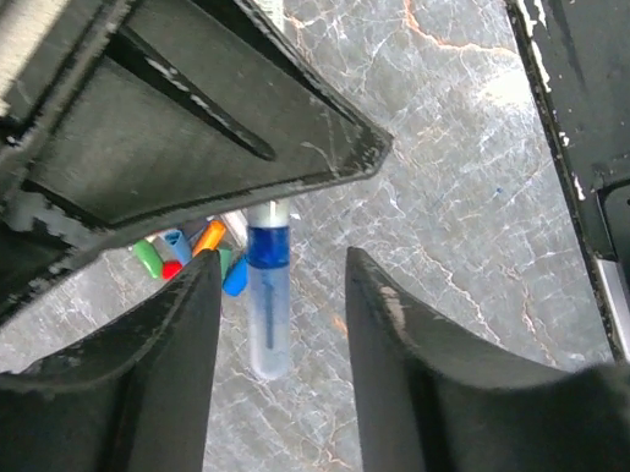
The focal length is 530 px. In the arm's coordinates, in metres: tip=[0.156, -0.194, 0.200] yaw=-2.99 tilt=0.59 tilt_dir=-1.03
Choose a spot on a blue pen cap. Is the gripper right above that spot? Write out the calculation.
Blue pen cap: pixel (267, 239)
Going straight down, the gripper lands at: (361, 119)
Gap right in the image ≈ -0.004 m
Gap up in the image ≈ 0.004 m
Image right, in the arm's axes = (cos(yaw), sin(yaw)) = (cos(-2.99), sin(-2.99)) = (-0.989, -0.151)
Image up, in the arm's axes = (-sin(yaw), cos(yaw)) = (0.151, -0.989)
Move = gap right × image right + gap up × image up = -0.004 × (-0.989, -0.151) + 0.004 × (0.151, -0.989) = (0.005, -0.003) m
Goal = tip + move = (0.156, -0.194) + (0.005, -0.003) = (0.161, -0.197) m
Length of the move = √(0.005² + (-0.003)²) = 0.006 m
Lined up (within 0.02 m)? 0.006 < 0.02, so yes
